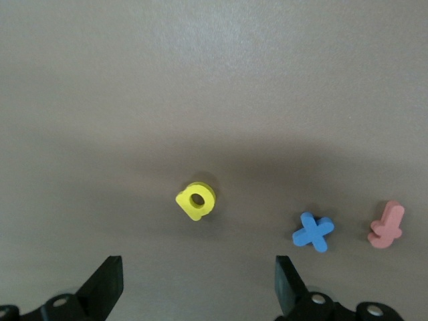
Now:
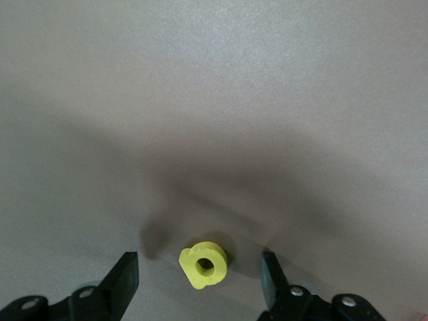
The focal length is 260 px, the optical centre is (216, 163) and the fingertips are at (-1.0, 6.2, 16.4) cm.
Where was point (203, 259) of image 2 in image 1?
[195, 194]
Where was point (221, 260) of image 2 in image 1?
[209, 194]
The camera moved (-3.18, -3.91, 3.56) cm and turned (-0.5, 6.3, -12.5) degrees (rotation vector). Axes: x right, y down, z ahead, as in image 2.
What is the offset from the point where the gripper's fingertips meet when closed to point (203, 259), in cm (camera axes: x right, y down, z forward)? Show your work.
Match in image 1: (195, 194)
Lens distortion: small
With the camera's turn undone = (195, 194) rotated by (0.5, -6.3, 12.5) degrees = (160, 184)
Shift in y = 184 - 259 = -75 px
Pixels from centre = 184 - 163 = 21 px
Depth = (focal length × move down - pixels from centre × move ahead) / shift = (260 × (-3.91) - 21 × 3.56) / (-75) = (-1016.6 - 74.76) / (-75) = -1091.36 / (-75) = 14.6 cm
Right of the camera = (x - centre x) × depth / focal length = (203 - 216) × 14.6 / 260 = -0.7 cm
Down from the camera = (y - centre y) × depth / focal length = (259 - 163) × 14.6 / 260 = 5.4 cm
Offset = (right, down, depth) - fingertips = (-0.7, 5.4, 14.6) - (-1.0, 6.2, 16.4) = (0.3, -0.8, -1.8) cm
Between the fingers? yes
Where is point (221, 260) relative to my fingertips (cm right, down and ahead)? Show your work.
Match in image 1: (209, 194)
Lens distortion: small
With the camera's turn undone = (209, 194) rotated by (0.5, -6.3, 12.5) degrees = (174, 187)
Shift in y = 187 - 260 = -73 px
Pixels from centre = 187 - 163 = 24 px
Depth = (focal length × move down - pixels from centre × move ahead) / shift = (260 × (-3.91) - 24 × 3.56) / (-73) = (-1016.6 - 85.44) / (-73) = -1102.04 / (-73) = 15.1 cm
Right of the camera = (x - centre x) × depth / focal length = (221 - 216) × 15.1 / 260 = 0.3 cm
Down from the camera = (y - centre y) × depth / focal length = (260 - 163) × 15.1 / 260 = 5.6 cm
Offset = (right, down, depth) - fingertips = (0.3, 5.6, 15.1) - (-1.0, 6.2, 16.4) = (1.3, -0.6, -1.3) cm
Between the fingers? yes
